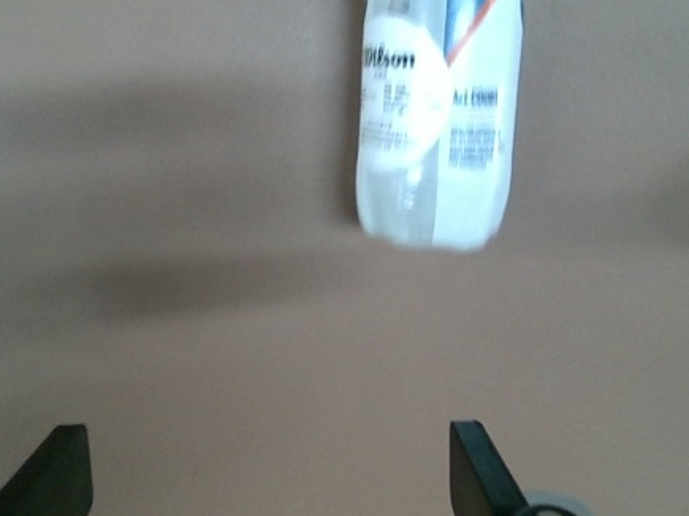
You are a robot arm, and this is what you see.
- left shift needed to align gripper with the can @ (442,34)?
- No.
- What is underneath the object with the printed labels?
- A plain brownish surface is underneath it.
- In the picture from the camera on the wrist, what's the up/down difference between the can @ (442,34) and the gripper's direction line?
- Up: 12.1 cm.
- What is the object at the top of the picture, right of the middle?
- A clear plastic can with Wilson labelling
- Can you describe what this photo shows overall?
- A clear plastic container with printed labels is at the top of the view, partly cut off by the edge, against a plain brownish surface with soft shadows. Two dark gripper fingers reach in from the bottom, spread apart with nothing visible between them.
